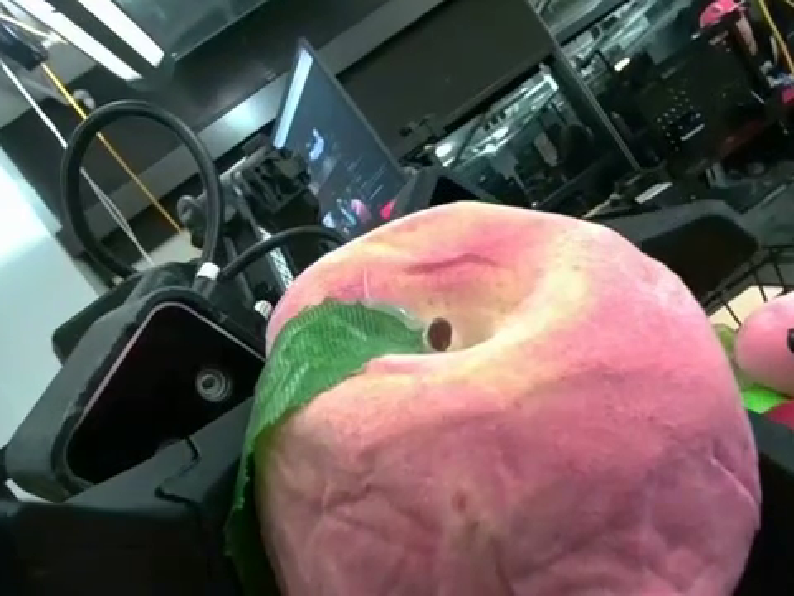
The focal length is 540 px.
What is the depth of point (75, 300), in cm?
296.1
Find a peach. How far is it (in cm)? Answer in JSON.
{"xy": [521, 464], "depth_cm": 5.8}
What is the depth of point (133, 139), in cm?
308.9
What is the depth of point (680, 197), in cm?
206.2
